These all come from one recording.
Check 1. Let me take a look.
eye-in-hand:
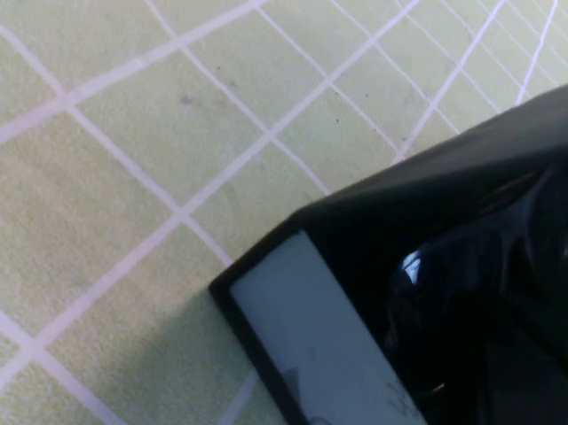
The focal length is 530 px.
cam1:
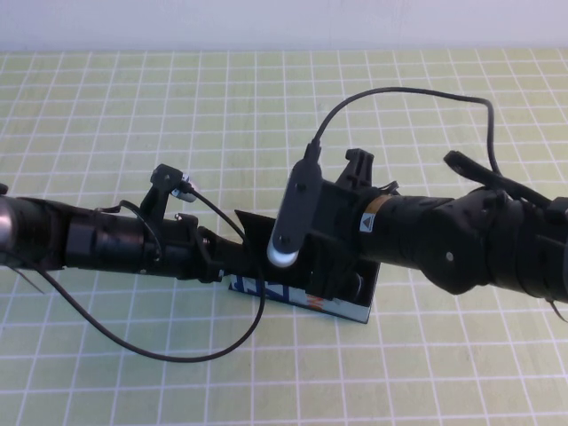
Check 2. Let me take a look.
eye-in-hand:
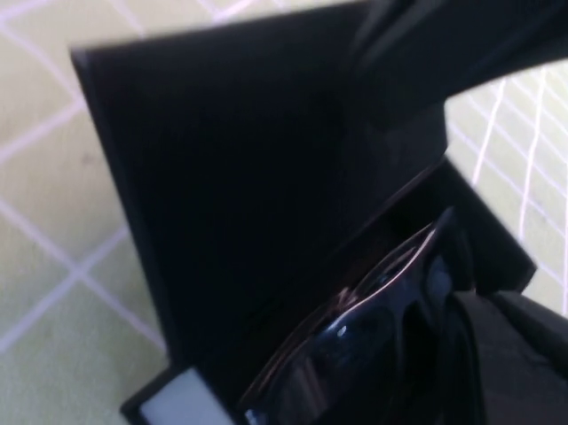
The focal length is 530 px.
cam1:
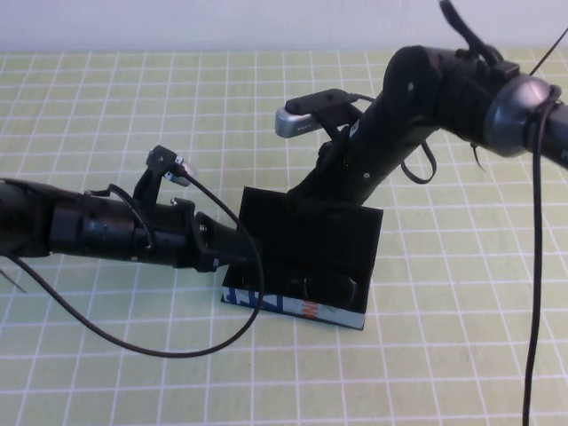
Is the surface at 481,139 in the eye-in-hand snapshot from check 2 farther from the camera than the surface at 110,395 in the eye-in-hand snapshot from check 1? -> Yes
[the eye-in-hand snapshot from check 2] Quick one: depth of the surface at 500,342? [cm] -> 8.7 cm
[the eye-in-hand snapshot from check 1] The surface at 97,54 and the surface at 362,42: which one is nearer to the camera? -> The surface at 97,54
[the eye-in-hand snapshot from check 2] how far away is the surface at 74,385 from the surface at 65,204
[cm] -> 5.5 cm
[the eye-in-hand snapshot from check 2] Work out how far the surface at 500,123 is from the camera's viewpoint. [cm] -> 39.0 cm
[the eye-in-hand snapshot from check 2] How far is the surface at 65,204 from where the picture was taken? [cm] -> 16.5 cm
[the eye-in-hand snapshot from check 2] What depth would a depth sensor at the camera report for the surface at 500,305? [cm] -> 10.3 cm
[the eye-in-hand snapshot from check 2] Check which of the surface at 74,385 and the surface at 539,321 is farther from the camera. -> The surface at 74,385
